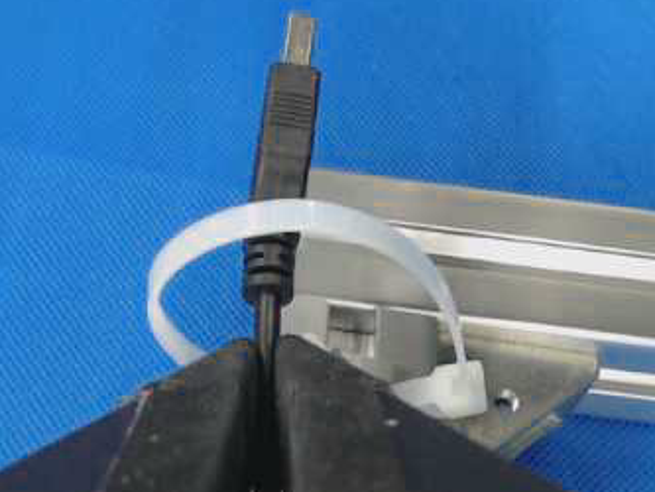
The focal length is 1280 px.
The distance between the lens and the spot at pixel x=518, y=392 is 8 inches.
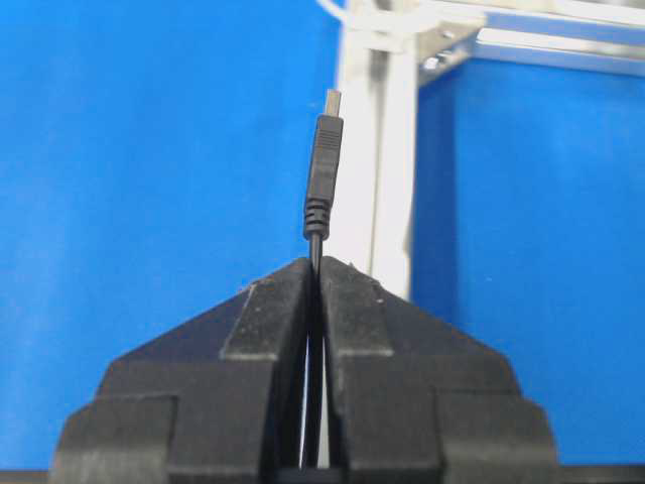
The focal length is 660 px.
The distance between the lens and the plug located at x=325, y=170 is 6 inches.
